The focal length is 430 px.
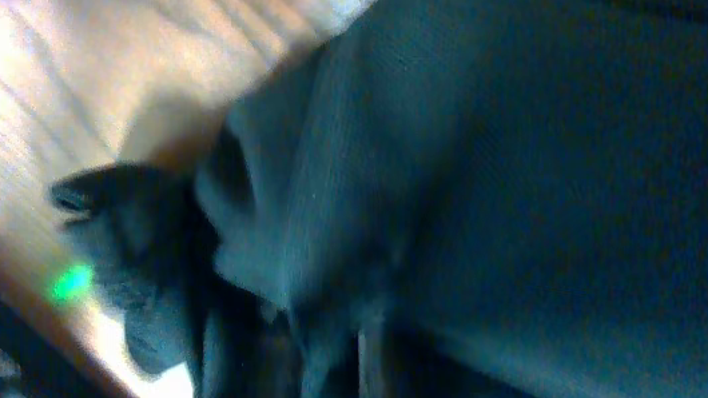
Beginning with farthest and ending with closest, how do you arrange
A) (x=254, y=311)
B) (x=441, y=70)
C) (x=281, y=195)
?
1. (x=254, y=311)
2. (x=281, y=195)
3. (x=441, y=70)

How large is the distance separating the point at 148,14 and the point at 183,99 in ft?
0.092

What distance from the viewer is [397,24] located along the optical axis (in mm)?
110

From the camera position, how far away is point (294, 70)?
124 mm

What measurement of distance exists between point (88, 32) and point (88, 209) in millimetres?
61

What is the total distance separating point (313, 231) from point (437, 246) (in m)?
0.035

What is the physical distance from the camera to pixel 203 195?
0.468 ft

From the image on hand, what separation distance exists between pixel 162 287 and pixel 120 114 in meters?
0.064

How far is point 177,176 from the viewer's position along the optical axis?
0.491 feet

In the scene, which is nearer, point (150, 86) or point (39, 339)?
point (150, 86)

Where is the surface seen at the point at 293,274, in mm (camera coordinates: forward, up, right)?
(127, -22, -18)

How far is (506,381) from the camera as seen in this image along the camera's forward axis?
13.2cm

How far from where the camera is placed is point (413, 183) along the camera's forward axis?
0.393 feet

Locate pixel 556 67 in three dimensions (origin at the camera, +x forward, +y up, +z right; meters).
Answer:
(0.104, 0.031, 0.048)

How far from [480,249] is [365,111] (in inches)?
1.92

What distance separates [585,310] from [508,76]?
0.064 meters

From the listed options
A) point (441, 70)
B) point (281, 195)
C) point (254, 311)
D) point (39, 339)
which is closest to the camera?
point (441, 70)

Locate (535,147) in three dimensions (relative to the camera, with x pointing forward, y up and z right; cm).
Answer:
(11.2, 1.3, 4.5)

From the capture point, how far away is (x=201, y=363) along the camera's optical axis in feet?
0.543

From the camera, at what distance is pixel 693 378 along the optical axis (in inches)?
4.59

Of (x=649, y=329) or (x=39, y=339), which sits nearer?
(x=649, y=329)

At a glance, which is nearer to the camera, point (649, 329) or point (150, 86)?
point (649, 329)

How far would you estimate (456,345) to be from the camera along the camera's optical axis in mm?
127
